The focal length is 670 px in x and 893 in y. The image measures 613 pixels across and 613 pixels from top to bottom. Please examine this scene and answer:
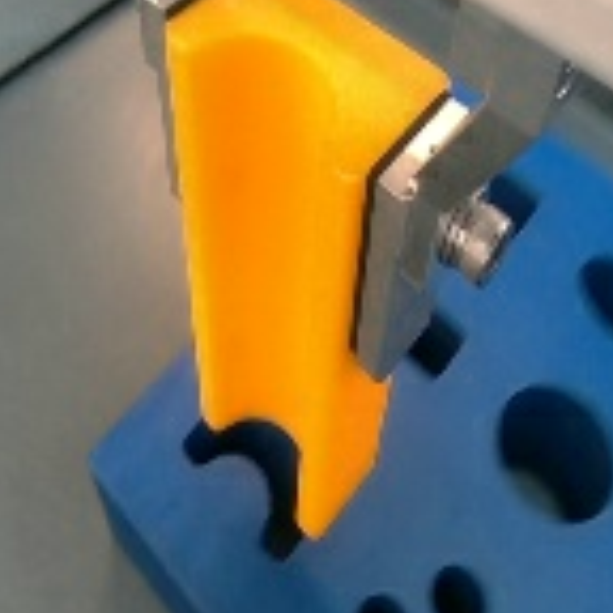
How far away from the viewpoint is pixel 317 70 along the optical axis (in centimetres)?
12.4

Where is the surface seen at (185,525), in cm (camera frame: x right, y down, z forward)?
(-4.2, 5.7, 22.3)

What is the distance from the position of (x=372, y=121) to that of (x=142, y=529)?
0.15 metres

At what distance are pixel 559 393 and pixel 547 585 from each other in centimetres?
6.2

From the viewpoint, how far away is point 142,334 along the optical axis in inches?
12.60

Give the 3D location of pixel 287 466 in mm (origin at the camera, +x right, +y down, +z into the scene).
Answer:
(-8, 48, 263)

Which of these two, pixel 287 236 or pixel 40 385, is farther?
pixel 40 385

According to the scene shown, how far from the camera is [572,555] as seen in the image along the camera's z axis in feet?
0.74

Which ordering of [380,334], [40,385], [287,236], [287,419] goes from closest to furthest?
[380,334], [287,236], [287,419], [40,385]

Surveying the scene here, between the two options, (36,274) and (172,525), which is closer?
(172,525)

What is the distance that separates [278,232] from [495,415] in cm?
13.5

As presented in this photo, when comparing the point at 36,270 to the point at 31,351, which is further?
the point at 36,270

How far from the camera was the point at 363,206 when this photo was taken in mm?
116

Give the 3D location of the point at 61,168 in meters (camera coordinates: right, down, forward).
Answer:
(-0.138, -0.058, 0.370)

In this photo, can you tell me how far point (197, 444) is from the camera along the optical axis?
0.817 ft

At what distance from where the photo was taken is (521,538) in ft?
0.75

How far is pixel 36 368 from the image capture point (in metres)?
0.31

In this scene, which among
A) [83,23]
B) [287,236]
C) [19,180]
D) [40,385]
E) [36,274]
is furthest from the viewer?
[83,23]

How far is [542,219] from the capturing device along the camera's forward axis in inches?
11.74

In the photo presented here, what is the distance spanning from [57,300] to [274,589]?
177mm

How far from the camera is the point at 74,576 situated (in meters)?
0.26

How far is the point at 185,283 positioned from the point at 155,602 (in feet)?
0.41

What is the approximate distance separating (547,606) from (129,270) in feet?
0.74
